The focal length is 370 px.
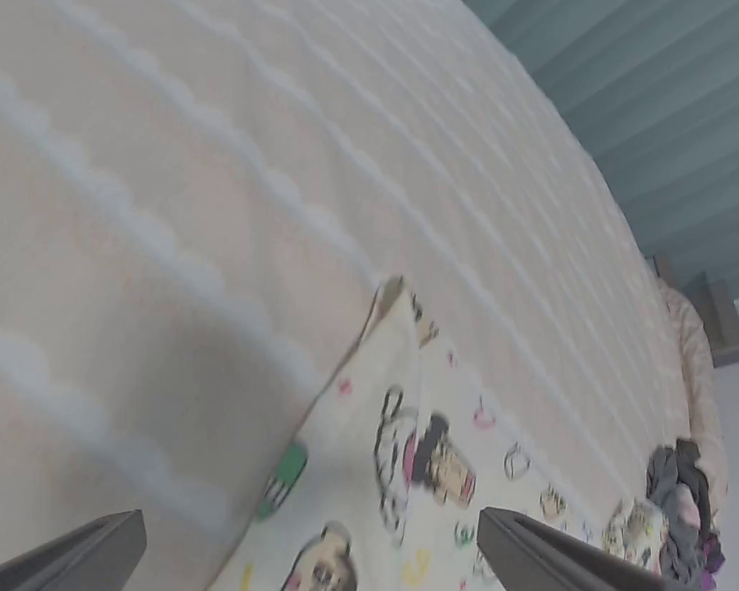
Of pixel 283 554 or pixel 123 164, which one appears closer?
pixel 283 554

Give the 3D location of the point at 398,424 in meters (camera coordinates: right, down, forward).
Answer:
(0.016, 0.063, 0.177)

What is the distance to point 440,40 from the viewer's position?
0.53m

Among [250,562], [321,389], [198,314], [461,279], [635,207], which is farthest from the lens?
[635,207]

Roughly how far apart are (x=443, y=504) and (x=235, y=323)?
15.5 cm

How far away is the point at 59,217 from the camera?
4.77 inches

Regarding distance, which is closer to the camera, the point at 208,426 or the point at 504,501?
the point at 208,426

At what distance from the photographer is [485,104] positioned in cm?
51.5

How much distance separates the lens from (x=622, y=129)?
114.4 centimetres

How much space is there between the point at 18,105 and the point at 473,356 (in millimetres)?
311

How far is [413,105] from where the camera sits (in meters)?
0.35

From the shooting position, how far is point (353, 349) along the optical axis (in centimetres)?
19.2

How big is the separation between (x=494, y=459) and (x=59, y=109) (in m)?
0.33

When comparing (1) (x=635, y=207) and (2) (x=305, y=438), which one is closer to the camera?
(2) (x=305, y=438)

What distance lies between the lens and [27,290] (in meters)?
0.10

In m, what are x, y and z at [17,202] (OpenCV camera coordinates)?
(-0.142, -0.044, 0.111)

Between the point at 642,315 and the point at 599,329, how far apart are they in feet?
1.26

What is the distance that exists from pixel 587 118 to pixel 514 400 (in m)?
1.30

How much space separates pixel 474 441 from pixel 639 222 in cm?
158.1

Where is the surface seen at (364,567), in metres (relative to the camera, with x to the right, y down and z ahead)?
(0.002, 0.122, 0.142)

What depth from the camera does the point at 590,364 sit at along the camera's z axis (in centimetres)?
42.6

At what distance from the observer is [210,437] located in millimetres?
132

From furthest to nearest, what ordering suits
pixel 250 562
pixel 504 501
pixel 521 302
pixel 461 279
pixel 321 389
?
pixel 521 302 → pixel 461 279 → pixel 504 501 → pixel 321 389 → pixel 250 562
